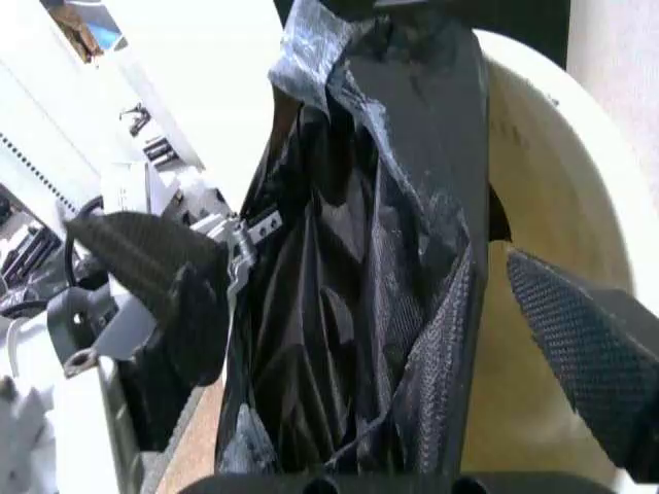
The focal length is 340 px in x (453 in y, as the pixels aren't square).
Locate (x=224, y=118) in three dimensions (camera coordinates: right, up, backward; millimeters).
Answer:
(-205, 195, -670)

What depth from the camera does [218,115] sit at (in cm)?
67.3

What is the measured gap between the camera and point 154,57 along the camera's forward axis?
0.650m

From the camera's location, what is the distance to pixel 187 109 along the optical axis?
707 mm

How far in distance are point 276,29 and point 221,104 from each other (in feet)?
0.684

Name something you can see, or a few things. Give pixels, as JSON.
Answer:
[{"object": "bin wall", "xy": [535, 206]}]

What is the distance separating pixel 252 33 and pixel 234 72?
86 mm

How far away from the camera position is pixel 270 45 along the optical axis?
509 mm

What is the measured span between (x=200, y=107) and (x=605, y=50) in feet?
2.132

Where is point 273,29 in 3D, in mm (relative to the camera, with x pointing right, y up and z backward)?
(-79, 241, -489)

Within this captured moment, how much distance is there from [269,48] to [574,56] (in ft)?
1.294

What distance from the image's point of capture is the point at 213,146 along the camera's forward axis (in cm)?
75.1

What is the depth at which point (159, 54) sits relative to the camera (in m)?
0.640

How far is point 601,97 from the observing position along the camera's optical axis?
0.354 meters

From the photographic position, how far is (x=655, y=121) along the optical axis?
0.346m
